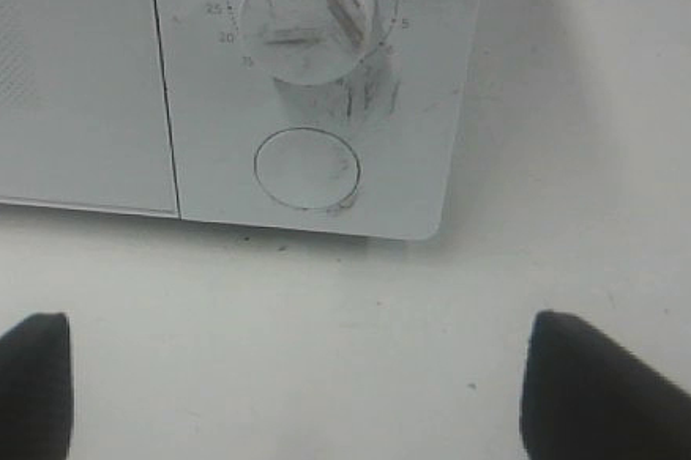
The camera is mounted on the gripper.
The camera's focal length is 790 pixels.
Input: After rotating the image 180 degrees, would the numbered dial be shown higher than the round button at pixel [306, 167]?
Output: No
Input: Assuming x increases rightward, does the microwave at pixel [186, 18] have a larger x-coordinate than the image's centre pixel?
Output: No
